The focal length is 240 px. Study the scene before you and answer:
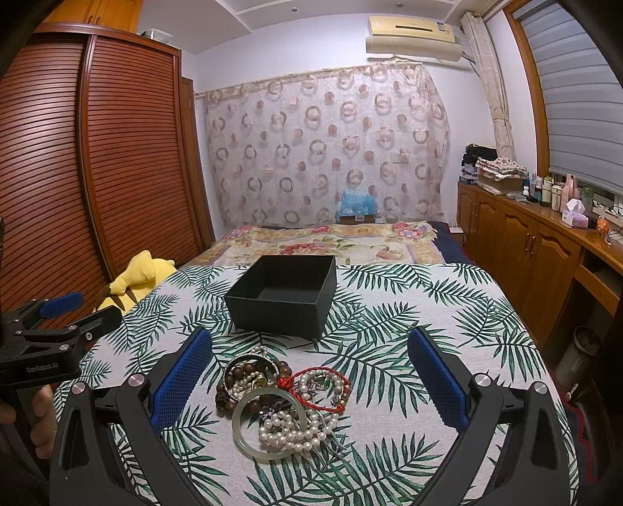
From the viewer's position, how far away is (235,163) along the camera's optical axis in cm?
213.2

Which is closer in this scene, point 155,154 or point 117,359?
point 117,359

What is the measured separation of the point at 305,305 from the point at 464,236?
2.122m

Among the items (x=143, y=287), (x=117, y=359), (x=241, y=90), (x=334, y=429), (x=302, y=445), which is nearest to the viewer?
(x=302, y=445)

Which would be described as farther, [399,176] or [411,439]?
[399,176]

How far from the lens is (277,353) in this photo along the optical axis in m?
0.276

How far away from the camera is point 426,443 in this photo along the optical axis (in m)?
0.144

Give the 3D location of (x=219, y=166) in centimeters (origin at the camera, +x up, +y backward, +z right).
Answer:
(97.6, -216.6, -91.7)

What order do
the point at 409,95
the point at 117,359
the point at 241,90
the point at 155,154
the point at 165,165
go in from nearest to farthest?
the point at 117,359 < the point at 155,154 < the point at 165,165 < the point at 409,95 < the point at 241,90

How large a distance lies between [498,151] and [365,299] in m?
2.035

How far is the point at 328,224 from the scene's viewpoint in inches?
88.60

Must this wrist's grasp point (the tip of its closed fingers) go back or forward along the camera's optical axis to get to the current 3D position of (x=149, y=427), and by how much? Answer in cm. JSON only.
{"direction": "back", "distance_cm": 8.6}

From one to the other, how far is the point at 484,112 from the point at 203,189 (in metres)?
2.882

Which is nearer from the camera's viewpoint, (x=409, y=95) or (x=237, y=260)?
(x=237, y=260)

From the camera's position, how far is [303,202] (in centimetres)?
220.2

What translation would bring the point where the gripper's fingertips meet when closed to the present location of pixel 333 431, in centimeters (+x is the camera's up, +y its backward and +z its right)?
(-11.6, -4.7, 2.0)

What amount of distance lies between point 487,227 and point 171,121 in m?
2.224

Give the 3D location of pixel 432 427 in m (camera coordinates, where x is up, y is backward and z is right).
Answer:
(-0.149, -0.157, 0.110)

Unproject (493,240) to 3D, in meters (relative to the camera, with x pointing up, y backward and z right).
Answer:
(0.154, -1.324, 1.295)

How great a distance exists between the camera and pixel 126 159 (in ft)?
2.651

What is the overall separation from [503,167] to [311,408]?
5.941ft

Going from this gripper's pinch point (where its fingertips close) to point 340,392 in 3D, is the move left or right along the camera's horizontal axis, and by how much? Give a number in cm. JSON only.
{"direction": "right", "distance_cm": 2.9}

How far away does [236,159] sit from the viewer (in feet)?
6.925

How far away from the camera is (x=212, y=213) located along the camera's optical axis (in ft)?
7.919

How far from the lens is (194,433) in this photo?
0.575ft

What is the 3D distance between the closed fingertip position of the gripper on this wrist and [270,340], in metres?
0.187

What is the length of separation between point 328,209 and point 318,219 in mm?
133
